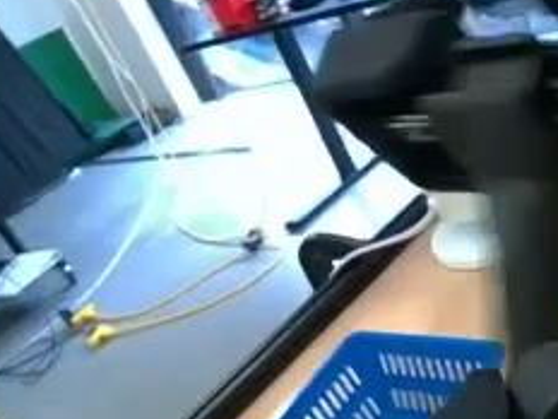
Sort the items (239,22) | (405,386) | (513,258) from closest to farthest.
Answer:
(513,258) → (405,386) → (239,22)

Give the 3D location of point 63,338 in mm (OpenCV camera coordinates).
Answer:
(-802, 499, 3163)

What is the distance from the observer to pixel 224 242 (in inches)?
129.52

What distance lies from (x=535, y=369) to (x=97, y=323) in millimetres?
3143

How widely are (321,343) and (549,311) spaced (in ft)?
1.450

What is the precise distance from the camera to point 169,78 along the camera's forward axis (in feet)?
16.414

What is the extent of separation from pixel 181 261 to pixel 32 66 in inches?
85.49

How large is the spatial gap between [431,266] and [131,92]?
4.711m

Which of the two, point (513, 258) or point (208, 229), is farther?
point (208, 229)

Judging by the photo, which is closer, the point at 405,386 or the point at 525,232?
the point at 525,232

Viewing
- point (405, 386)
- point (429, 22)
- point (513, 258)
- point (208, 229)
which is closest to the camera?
point (513, 258)

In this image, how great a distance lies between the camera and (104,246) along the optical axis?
3887 mm

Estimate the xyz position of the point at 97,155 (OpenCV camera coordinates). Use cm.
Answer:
(-110.2, -32.8, 525.5)

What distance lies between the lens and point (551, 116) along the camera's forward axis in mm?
175

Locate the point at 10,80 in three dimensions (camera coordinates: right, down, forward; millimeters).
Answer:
(-1478, -716, 4864)

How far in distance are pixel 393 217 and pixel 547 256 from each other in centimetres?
52.8

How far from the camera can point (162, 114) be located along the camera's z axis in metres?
5.153

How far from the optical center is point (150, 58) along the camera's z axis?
496.6 centimetres

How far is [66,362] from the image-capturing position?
2954 millimetres

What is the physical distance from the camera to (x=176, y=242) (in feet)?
11.589

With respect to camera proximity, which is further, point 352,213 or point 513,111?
point 352,213

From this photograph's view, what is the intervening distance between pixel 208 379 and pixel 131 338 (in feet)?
1.970

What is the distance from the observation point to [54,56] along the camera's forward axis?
5037 mm
